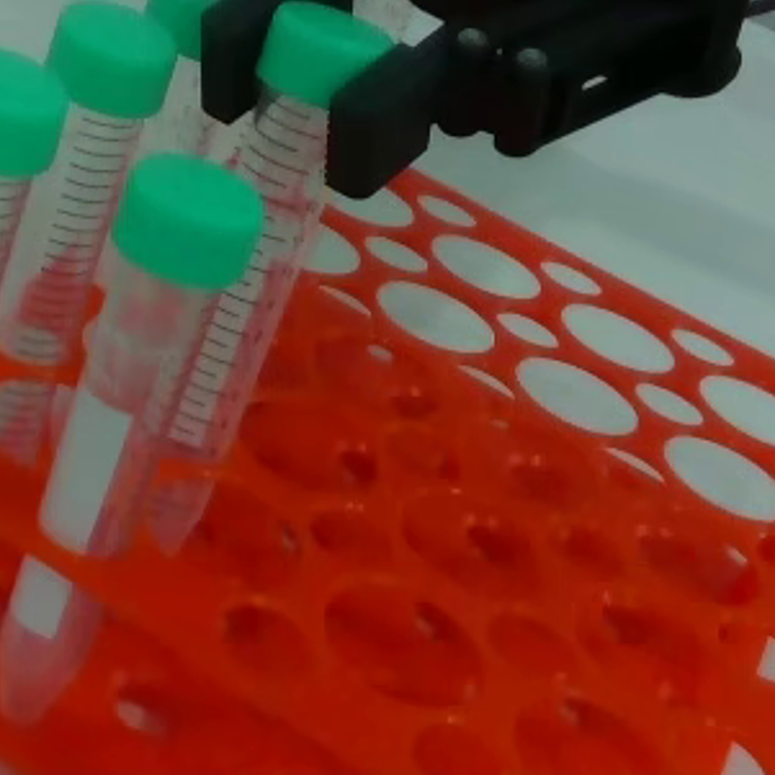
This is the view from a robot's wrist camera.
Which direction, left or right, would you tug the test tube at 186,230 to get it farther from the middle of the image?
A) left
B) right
A
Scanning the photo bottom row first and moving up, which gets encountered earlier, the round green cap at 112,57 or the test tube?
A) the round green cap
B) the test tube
B
